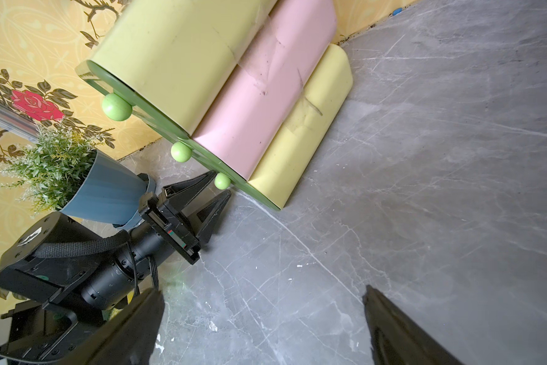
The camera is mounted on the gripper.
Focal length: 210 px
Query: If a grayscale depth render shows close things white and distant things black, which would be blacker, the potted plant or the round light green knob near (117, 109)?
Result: the potted plant
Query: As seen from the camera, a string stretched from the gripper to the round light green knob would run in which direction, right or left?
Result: left
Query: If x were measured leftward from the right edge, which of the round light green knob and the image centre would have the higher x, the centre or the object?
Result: the object
